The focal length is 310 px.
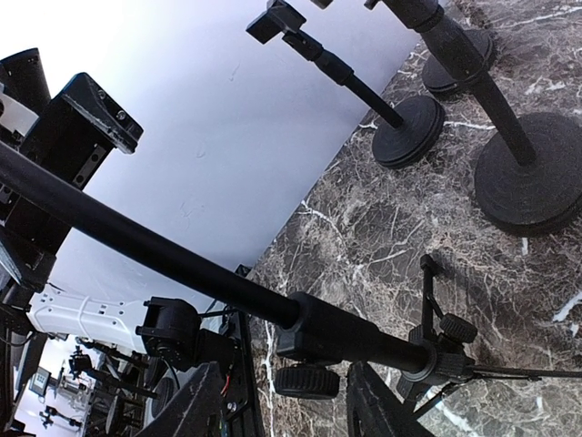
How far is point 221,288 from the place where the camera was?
0.089 m

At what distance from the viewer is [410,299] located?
0.250m

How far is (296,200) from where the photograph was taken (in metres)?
0.583

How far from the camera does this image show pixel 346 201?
41.2cm

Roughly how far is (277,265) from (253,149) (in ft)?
0.660

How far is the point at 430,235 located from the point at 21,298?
538 millimetres

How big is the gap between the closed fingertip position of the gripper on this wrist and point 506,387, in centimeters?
15.8

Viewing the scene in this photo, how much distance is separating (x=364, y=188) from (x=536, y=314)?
10.61 inches

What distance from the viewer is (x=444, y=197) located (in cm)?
26.9

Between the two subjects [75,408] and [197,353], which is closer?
[197,353]

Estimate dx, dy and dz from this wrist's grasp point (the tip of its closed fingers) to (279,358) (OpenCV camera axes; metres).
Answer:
(-0.004, 0.121, 0.269)

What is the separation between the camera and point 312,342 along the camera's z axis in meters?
0.096

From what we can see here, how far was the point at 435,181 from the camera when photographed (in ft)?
0.946

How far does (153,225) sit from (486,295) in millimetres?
544

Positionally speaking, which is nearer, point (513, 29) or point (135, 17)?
point (513, 29)

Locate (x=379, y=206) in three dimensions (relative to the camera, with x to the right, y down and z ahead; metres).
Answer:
(0.113, -0.015, 0.349)

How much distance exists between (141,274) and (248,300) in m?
0.588

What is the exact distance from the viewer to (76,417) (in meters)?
2.307

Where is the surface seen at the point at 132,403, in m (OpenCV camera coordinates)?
(-1.270, 1.558, 2.109)

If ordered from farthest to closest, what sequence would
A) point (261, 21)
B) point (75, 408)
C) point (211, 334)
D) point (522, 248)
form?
1. point (75, 408)
2. point (211, 334)
3. point (261, 21)
4. point (522, 248)

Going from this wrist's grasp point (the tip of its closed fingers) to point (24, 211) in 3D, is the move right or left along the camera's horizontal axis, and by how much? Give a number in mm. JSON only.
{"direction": "left", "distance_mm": 183}

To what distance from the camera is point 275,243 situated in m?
0.535

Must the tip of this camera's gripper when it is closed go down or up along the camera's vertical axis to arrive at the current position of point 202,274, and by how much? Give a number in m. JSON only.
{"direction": "up", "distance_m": 0.036}

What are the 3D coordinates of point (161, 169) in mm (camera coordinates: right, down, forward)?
(-214, -87, 519)

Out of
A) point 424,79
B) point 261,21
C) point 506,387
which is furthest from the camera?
point 424,79

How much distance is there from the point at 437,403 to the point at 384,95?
44.2 centimetres

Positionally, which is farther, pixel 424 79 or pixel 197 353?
pixel 197 353
